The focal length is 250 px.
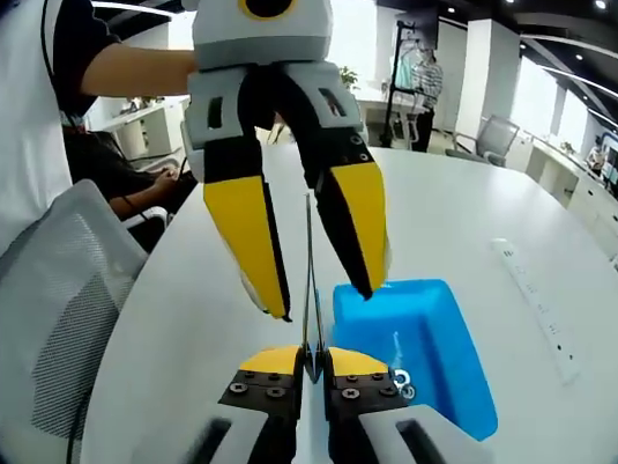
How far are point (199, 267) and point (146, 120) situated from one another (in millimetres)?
3416

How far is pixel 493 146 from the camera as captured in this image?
1774 millimetres

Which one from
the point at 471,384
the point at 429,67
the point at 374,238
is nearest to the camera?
the point at 374,238

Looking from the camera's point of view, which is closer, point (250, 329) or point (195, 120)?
point (195, 120)

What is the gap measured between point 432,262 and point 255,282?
12.31 inches

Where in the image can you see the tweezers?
[309, 266]

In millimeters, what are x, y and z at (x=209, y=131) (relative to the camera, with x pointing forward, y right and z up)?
(90, -41, 42)

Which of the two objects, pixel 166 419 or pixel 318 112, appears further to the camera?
pixel 166 419

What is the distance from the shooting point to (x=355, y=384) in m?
0.07

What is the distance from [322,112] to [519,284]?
0.39 metres

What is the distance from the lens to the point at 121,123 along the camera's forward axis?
2.01 meters

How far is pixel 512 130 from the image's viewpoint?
1593 mm

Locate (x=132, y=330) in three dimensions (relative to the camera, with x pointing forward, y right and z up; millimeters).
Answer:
(215, -210, -114)

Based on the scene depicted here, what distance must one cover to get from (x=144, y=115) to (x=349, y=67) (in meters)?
2.66

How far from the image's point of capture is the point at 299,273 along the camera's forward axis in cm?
30.1

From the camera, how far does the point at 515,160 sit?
2.01m

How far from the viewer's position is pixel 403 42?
135.7 cm

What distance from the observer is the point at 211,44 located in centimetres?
9.0
